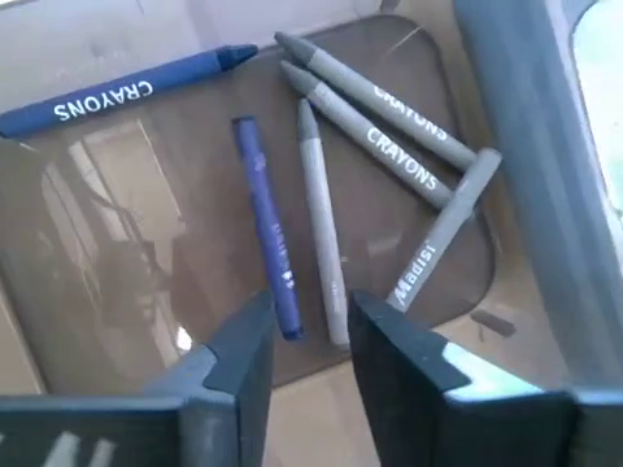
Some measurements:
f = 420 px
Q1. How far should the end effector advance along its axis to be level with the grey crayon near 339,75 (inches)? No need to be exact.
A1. 2 inches

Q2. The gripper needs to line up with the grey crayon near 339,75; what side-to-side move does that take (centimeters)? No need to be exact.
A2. right 1 centimeter

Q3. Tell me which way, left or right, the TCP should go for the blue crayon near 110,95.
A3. left

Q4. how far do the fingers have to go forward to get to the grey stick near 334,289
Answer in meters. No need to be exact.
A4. 0.03 meters

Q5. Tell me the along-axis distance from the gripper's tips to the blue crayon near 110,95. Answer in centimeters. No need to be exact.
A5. 5 centimeters

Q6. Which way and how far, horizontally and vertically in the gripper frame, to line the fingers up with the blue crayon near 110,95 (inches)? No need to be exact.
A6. left 3 inches; up 2 inches

